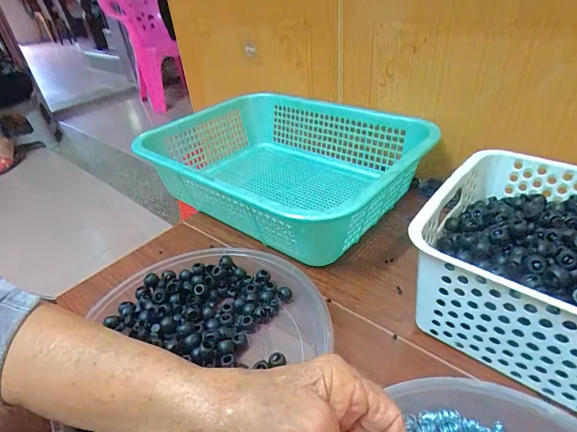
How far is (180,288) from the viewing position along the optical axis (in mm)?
386

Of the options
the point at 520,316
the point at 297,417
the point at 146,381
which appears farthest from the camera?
the point at 520,316

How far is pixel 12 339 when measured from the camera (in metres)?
0.228

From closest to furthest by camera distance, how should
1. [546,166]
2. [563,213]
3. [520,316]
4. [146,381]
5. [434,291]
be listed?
[146,381], [520,316], [434,291], [563,213], [546,166]

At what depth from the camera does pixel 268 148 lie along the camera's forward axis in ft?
2.409

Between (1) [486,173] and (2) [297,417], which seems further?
(1) [486,173]

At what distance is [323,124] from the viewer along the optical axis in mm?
678

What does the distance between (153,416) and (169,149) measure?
1.700 feet

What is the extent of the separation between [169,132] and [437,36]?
1.501 feet

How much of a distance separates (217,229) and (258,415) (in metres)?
0.372

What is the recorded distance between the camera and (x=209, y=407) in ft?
0.578

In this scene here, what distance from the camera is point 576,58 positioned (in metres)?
0.417

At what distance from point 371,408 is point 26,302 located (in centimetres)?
23.5

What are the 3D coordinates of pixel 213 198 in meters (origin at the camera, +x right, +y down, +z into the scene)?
(-0.102, -0.024, 0.489)

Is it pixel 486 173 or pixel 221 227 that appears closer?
pixel 486 173

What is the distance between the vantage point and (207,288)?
1.298ft

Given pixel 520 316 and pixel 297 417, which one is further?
pixel 520 316

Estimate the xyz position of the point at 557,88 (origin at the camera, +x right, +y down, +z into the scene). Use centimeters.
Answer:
(33.8, -16.0, 45.0)

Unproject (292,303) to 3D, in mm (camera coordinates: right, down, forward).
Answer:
(4, 95, 388)

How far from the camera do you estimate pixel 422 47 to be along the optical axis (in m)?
0.540

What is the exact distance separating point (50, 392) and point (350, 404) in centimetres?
17.8

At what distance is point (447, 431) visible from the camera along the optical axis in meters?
0.262

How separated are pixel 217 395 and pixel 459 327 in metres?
0.223
